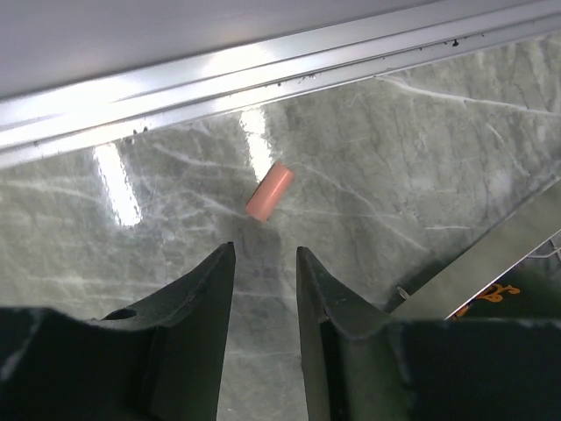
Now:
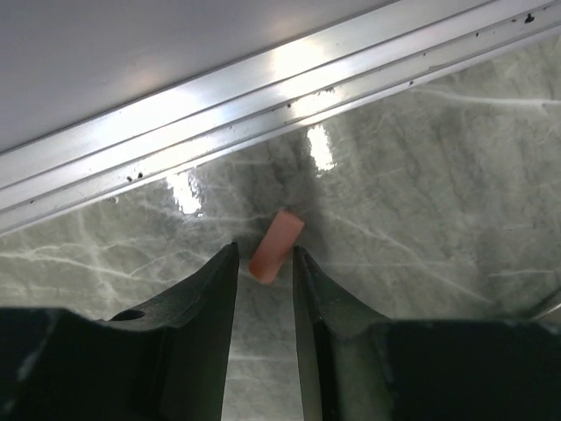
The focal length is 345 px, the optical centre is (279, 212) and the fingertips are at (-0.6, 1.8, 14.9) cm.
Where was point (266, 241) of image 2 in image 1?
[262, 189]
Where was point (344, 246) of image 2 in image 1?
[320, 196]
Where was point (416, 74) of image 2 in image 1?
[378, 72]
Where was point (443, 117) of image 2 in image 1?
[398, 101]
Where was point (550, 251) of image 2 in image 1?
[468, 212]
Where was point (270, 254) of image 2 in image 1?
[264, 200]
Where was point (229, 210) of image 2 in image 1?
[230, 159]
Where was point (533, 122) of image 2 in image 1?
[458, 112]
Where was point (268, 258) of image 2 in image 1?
[263, 203]
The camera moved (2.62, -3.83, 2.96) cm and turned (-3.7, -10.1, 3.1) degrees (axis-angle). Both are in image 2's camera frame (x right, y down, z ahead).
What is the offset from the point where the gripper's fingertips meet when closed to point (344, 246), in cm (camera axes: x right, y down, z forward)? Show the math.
Same point in image 1: (320, 196)
Lens distortion: small
With the camera's turn undone = (320, 196) rotated by (3.7, 10.1, -3.1) degrees = (382, 169)
Disparity in y = 169 - 246 = -77 px
Pixels from centre = 169 - 212 = -43 px
Depth = (focal length · move down - pixels from centre · move ahead) / disparity = (345 · (-3.83) - (-43) · 2.96) / (-77) = (-1321.35 - (-127.28)) / (-77) = -1194.07 / (-77) = 15.5 cm
Right of the camera = (x - centre x) · depth / focal length = (344 - 279) · 15.5 / 345 = 2.9 cm
Down from the camera = (y - centre y) · depth / focal length = (246 - 212) · 15.5 / 345 = 1.5 cm
Offset = (right, down, depth) - fingertips = (2.9, 1.5, 15.5) - (-0.6, 1.8, 14.9) = (3.5, -0.3, 0.6) cm
Would closing now pinch that exact spot? maybe
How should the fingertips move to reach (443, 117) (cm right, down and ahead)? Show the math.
Same point in image 1: (398, 101)
Lens distortion: small
With the camera's turn undone = (398, 101) rotated by (3.7, 10.1, -3.1) degrees = (468, 57)
Disparity in y = 57 - 117 = -60 px
Pixels from centre = 57 - 212 = -155 px
Depth = (focal length · move down - pixels from centre · move ahead) / disparity = (345 · (-3.83) - (-155) · 2.96) / (-60) = (-1321.35 - (-458.8)) / (-60) = -862.55 / (-60) = 14.4 cm
Right of the camera = (x - centre x) · depth / focal length = (443 - 279) · 14.4 / 345 = 6.8 cm
Down from the camera = (y - centre y) · depth / focal length = (117 - 212) · 14.4 / 345 = -4.0 cm
Offset = (right, down, depth) - fingertips = (6.8, -4.0, 14.4) - (-0.6, 1.8, 14.9) = (7.4, -5.8, -0.5) cm
Would closing now pinch that exact spot? no
